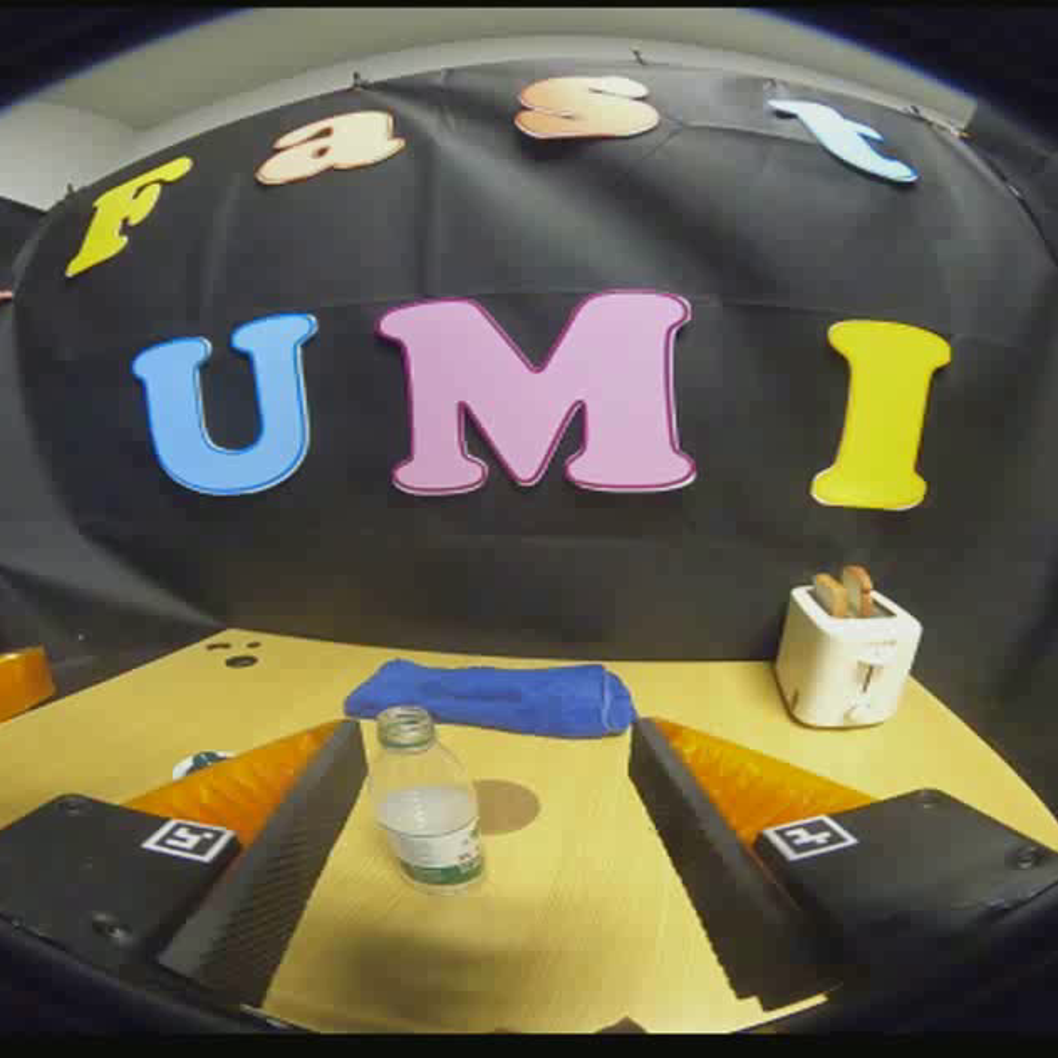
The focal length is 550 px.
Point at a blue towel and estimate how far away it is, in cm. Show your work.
Location: (565, 703)
Endpoints: (349, 695), (631, 703)
Span in pixels = sqrt((631 - 349)**2 + (703 - 695)**2) = 282 px
Physical span ~ 37.5 cm
Depth = focal length * physical span / span in pixels = 550 * 37.5 / 282 = 73.1 cm
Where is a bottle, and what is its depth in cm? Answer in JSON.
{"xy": [416, 778], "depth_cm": 32.8}
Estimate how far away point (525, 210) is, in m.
0.58
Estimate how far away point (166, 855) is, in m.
0.07
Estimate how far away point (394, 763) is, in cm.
32.9
